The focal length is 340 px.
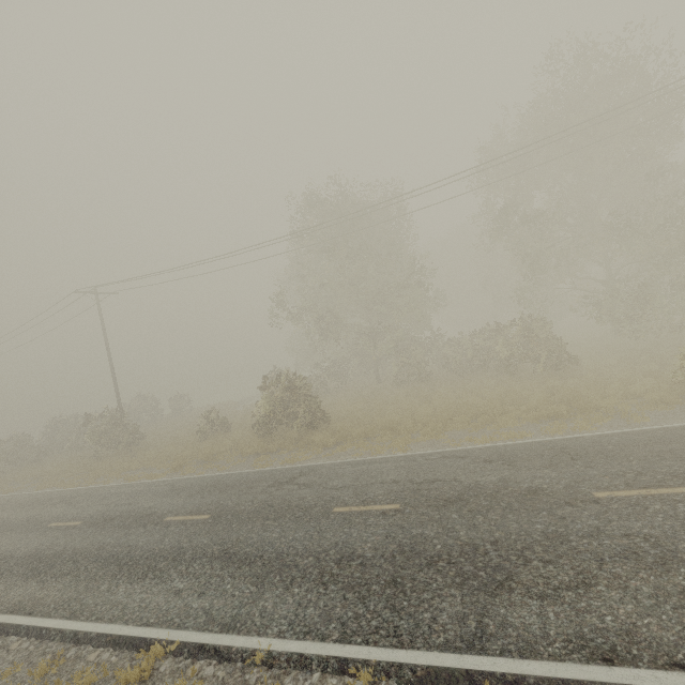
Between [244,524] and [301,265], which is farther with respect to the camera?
[301,265]

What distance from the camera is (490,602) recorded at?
5.16 metres

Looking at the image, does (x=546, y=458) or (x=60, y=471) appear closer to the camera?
(x=546, y=458)

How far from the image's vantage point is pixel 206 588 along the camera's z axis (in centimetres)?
707

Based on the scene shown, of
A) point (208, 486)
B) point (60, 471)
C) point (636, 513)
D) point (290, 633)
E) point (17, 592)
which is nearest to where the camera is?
point (290, 633)

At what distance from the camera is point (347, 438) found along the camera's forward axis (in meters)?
15.1

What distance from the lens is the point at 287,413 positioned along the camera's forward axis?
17.7m

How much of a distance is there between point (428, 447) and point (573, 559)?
6.86m

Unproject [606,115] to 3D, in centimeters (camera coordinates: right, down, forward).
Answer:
(1419, -1223, 1842)

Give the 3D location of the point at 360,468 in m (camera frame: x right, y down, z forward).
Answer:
(0.59, 4.20, 11.43)

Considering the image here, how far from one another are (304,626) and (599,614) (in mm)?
4291

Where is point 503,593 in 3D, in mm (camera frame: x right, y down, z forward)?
(2469, 3847, 5250)

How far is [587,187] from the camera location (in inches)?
854

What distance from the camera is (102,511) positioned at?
1299 cm

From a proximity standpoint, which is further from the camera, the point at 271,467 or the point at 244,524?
the point at 271,467

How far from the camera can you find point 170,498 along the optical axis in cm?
1267

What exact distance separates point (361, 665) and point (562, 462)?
22.0ft

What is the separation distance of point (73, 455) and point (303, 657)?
103 ft

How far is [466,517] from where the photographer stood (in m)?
7.27

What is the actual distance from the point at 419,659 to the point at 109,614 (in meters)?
6.41

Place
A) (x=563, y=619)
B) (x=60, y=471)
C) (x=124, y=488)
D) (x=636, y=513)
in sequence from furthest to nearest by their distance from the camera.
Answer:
(x=60, y=471) → (x=124, y=488) → (x=636, y=513) → (x=563, y=619)
